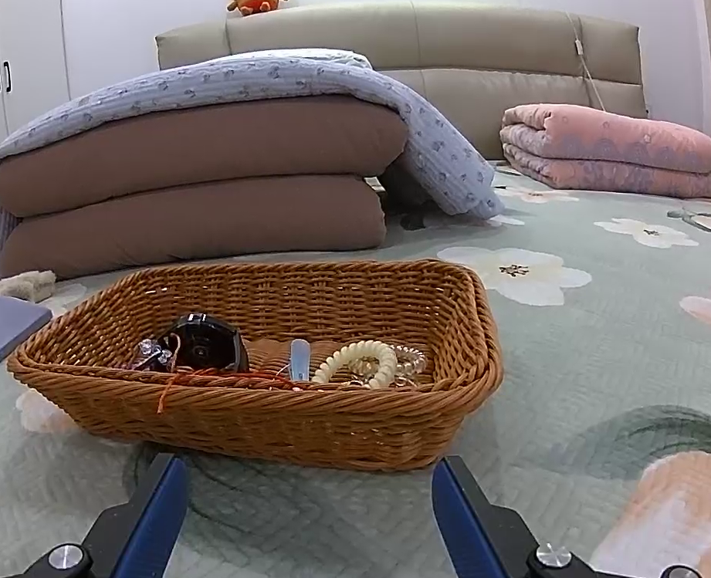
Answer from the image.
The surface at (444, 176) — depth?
The camera depth at the surface at (444, 176) is 676 mm.
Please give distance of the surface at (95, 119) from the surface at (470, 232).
The estimated distance from the surface at (470, 232) to the surface at (95, 119) is 572 mm.
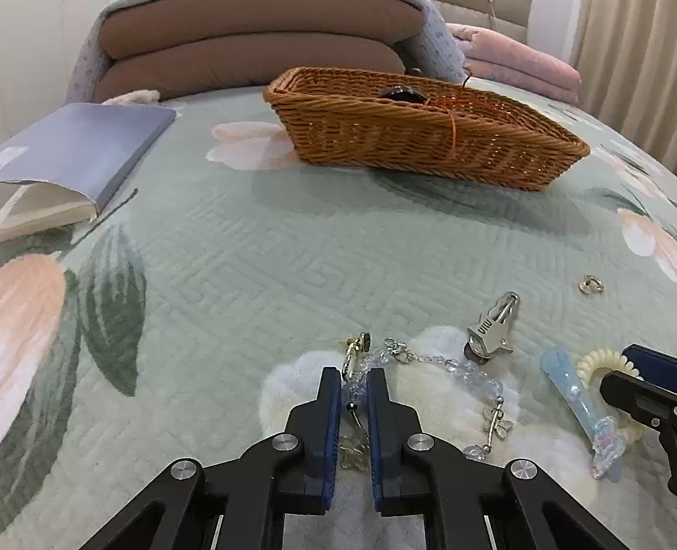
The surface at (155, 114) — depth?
The camera depth at the surface at (155, 114) is 349 mm.
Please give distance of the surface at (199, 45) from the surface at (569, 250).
The estimated distance from the surface at (569, 250) to the surface at (199, 45) is 633 mm.
